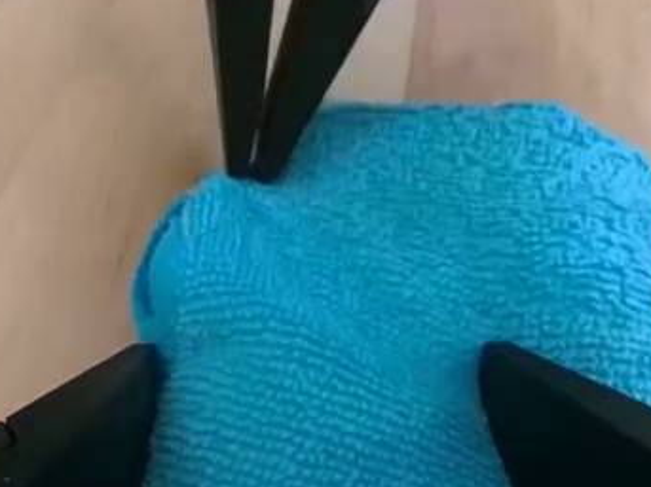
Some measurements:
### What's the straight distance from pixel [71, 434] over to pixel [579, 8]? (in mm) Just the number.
208

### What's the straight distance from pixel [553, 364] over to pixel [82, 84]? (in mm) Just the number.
132

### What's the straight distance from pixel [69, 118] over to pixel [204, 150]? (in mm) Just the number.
36

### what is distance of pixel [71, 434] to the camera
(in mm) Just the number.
68

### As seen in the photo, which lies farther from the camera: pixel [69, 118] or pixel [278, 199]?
pixel [69, 118]

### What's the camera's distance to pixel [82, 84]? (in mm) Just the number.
160

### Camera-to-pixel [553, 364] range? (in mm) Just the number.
98

